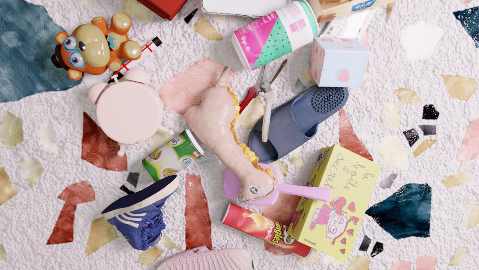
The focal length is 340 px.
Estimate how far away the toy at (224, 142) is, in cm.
71.2
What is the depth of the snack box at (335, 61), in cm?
71.6
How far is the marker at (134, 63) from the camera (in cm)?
73.4
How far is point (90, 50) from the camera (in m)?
0.649
